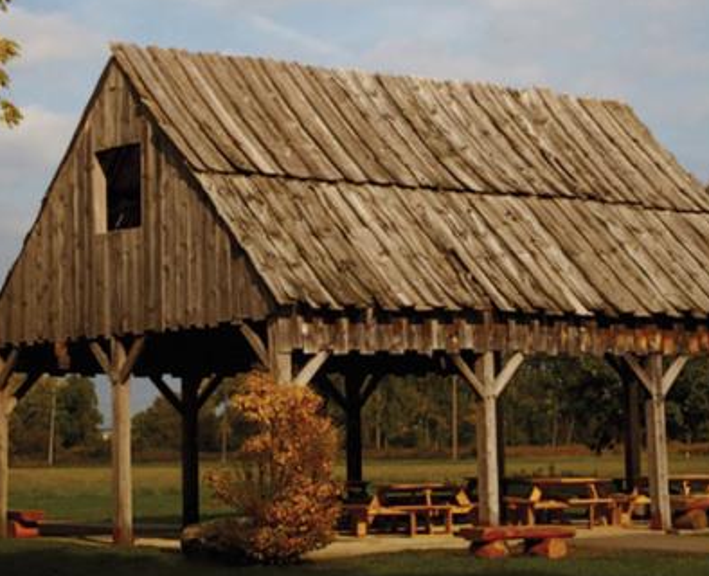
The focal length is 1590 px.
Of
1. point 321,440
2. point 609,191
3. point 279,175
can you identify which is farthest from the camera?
point 609,191

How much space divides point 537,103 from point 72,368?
11425mm

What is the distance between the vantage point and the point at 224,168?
26850 millimetres

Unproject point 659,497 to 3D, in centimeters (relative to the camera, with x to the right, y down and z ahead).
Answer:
(561, 385, 2917)

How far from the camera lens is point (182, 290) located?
26740mm

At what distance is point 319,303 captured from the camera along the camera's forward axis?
80.6ft

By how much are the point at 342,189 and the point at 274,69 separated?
3.99 meters

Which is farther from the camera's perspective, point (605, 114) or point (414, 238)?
point (605, 114)

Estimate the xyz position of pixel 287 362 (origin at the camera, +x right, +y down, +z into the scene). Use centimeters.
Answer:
(-104, 115, 2448)

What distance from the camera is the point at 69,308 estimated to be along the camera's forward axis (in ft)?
98.4

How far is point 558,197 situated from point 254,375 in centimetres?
1006

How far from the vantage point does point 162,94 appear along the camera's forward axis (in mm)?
28306

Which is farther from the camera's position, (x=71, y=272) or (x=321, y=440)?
(x=71, y=272)

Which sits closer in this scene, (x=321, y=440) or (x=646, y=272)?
(x=321, y=440)

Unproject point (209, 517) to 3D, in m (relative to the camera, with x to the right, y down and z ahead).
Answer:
(-3.74, 5.93, 41.20)

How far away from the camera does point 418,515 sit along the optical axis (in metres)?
33.7

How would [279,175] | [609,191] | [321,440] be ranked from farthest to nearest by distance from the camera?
[609,191], [279,175], [321,440]

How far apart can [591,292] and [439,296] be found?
3.65 meters

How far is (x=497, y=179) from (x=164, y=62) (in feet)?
22.1

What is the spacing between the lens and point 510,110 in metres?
33.8

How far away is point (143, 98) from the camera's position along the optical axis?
27858 millimetres

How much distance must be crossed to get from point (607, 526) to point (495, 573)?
1119cm

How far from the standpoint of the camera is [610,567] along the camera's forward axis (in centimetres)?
2080
